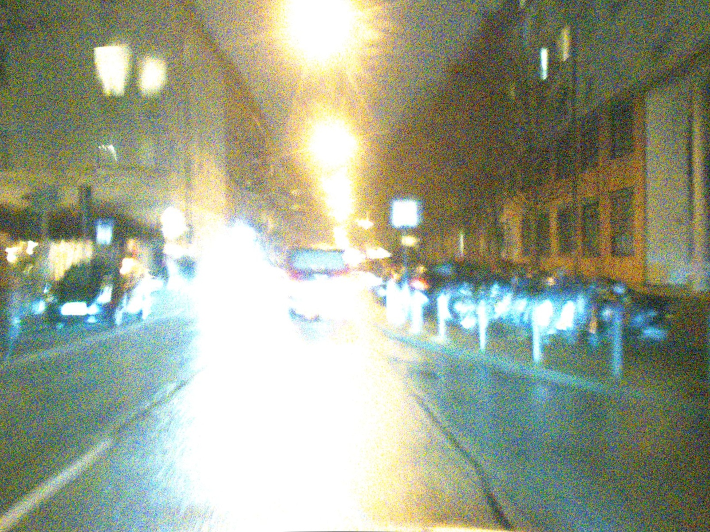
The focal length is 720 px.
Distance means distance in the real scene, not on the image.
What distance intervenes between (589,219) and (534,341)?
21.9 meters

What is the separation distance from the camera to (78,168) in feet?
108

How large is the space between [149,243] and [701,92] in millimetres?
24147

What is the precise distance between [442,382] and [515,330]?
5.72 metres

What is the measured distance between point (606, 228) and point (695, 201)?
23.8ft

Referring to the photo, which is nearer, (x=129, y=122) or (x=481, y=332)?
(x=481, y=332)

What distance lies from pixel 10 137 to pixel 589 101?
26.7m

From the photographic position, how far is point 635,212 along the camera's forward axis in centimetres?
2719

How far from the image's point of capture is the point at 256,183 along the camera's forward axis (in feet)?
234

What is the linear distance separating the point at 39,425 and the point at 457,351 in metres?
7.23

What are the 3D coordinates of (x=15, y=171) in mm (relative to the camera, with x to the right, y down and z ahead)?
(-15732, -4181, 32836)

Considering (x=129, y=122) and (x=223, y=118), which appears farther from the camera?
(x=223, y=118)

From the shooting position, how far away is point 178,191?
3571 centimetres

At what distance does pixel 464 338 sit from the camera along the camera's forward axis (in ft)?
44.5

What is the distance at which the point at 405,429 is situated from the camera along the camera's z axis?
6672 mm

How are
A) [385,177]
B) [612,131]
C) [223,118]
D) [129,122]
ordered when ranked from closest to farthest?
[385,177] → [612,131] → [129,122] → [223,118]

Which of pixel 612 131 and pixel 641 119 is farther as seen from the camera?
pixel 612 131

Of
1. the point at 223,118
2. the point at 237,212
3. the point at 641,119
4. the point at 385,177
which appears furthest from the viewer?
the point at 237,212

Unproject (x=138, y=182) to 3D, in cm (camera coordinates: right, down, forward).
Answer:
(-996, -365, 3268)

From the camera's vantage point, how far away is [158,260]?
114 ft

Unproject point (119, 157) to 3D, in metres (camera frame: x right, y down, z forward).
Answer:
(-10.77, -4.75, 32.49)

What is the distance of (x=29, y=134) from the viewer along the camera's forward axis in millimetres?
32883

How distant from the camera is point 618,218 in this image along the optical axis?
2899cm
